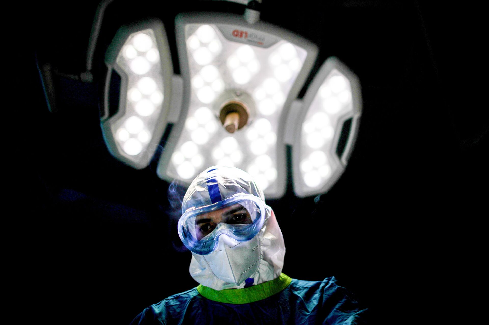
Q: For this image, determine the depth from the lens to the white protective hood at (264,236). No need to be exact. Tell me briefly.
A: The depth is 80 cm.
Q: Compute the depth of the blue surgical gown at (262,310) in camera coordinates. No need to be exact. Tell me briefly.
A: The depth is 76 cm.
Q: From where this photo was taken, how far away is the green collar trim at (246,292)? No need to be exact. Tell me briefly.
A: Estimated at 78 cm.
